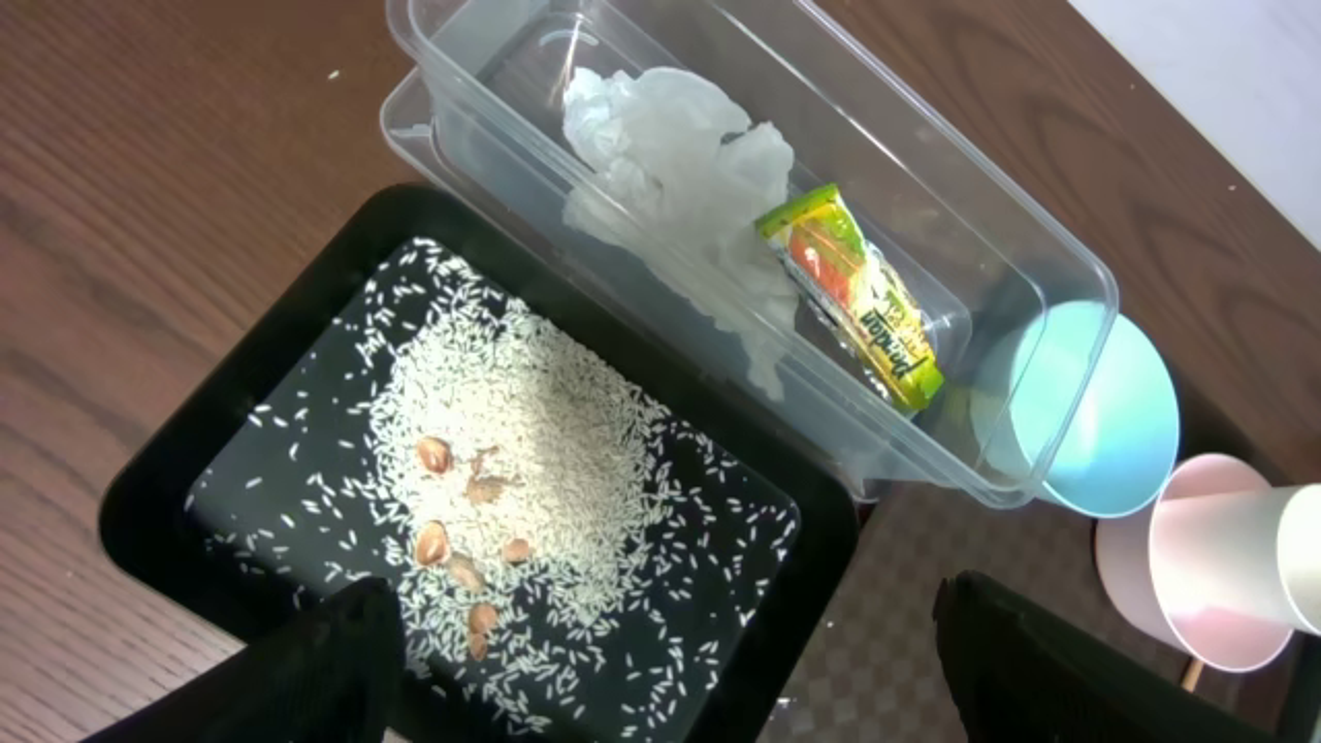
How much length does the snack wrapper at (847, 279) have?
[A] 13.5cm
[B] 22.2cm
[C] 60.3cm
[D] 36.6cm
A
Can you tell how far the light blue bowl at (1111, 465) is from the camera?
[A] 39.8cm
[B] 57.2cm
A
Determine the distance from the cup at (1235, 640) to the light blue bowl at (1111, 465).
[A] 11.5cm
[B] 7.0cm
[C] 4.2cm
A
